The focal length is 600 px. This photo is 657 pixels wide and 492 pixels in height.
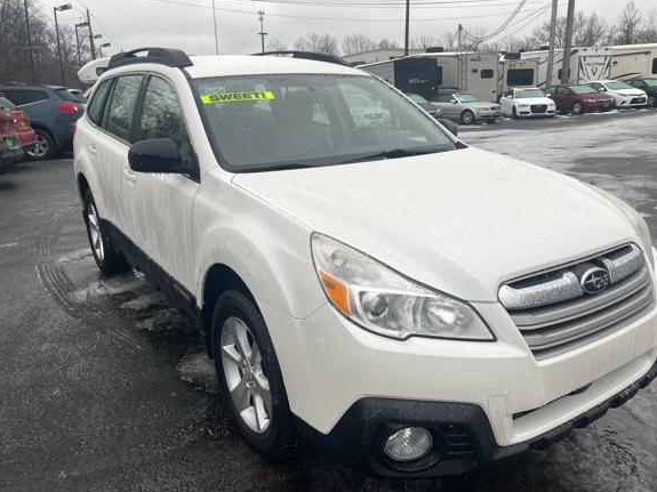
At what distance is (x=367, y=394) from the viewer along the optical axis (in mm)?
1967

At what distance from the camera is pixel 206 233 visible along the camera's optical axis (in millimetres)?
2760

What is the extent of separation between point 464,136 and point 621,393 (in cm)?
1780

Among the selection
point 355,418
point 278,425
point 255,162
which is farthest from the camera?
point 255,162

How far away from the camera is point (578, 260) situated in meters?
2.18

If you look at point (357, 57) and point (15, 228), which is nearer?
point (15, 228)

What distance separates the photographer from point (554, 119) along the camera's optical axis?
26003mm

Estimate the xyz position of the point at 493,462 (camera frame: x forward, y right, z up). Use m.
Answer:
(2.01, 0.56, -0.74)

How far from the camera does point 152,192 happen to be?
349 cm

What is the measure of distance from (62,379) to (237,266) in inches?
68.3

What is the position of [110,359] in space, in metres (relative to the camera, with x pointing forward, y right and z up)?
(3.76, -1.36, -0.70)

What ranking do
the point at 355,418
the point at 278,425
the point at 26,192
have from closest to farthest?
the point at 355,418 < the point at 278,425 < the point at 26,192

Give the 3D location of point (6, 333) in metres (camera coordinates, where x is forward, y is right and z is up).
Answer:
(4.21, -2.24, -0.61)

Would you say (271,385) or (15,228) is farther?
(15,228)

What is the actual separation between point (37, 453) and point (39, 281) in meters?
2.84

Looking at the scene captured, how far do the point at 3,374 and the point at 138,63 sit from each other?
215 centimetres

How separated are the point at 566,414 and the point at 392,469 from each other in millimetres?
654

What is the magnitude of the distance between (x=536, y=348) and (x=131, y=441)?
1.96 meters

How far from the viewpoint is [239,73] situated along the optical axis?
3448 mm

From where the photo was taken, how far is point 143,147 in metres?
2.89

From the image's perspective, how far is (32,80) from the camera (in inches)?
1769

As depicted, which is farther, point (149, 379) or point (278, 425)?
point (149, 379)

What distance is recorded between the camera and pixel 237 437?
114 inches
